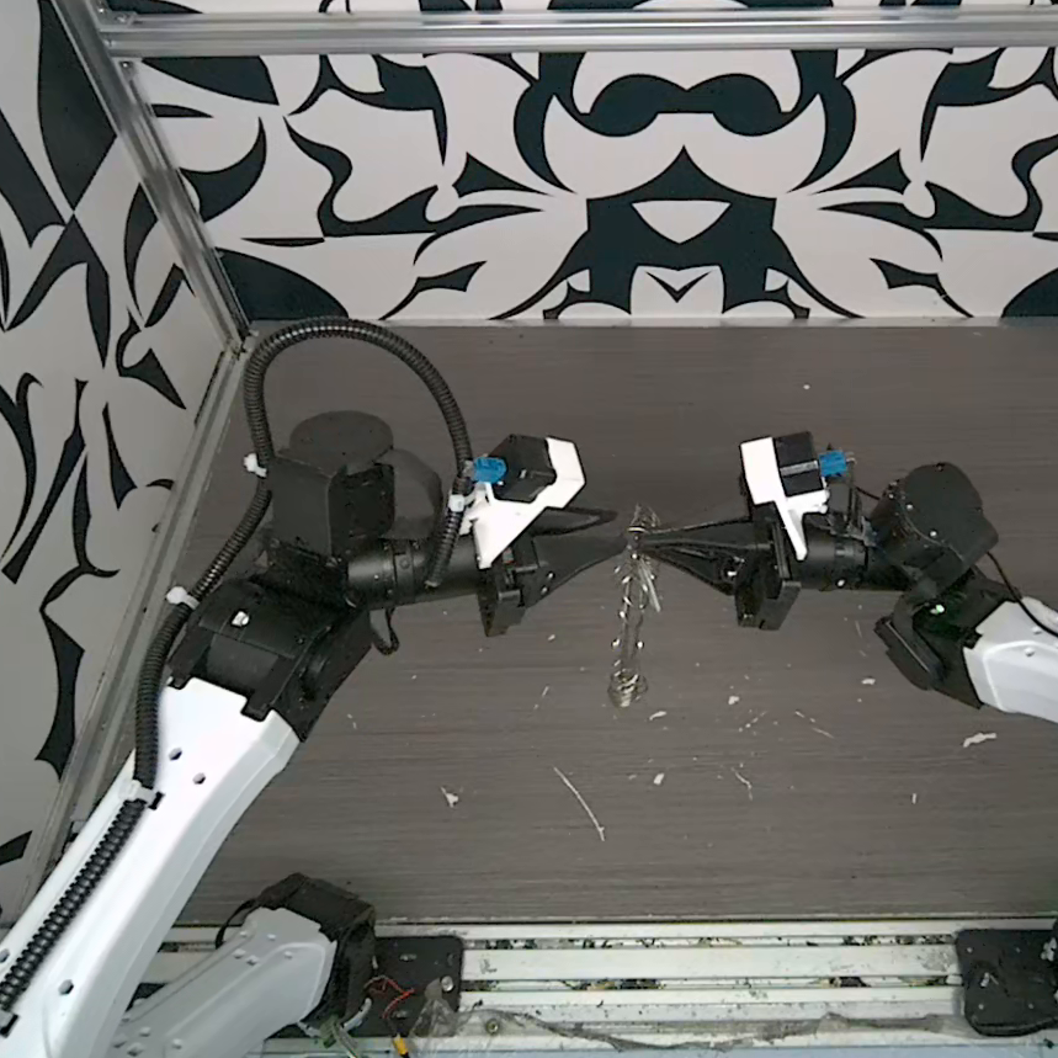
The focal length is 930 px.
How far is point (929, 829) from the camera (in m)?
0.85
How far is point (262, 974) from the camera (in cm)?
58.0
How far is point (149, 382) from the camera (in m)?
1.09
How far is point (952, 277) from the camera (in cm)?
123.6
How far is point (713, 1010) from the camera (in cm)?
74.5
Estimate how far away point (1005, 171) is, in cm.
110.4
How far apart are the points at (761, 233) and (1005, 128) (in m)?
0.30
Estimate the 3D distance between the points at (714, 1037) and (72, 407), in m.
0.83
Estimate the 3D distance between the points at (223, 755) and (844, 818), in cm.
58.3
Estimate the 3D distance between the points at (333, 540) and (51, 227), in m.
0.60
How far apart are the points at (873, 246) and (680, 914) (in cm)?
79.4
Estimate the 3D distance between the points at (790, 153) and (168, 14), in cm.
67.7
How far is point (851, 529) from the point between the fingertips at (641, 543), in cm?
14.5
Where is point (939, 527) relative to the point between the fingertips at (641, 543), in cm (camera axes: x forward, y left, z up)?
-6.4, -18.7, 1.8
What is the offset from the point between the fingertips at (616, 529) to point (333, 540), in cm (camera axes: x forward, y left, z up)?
-12.8, 15.4, 0.9
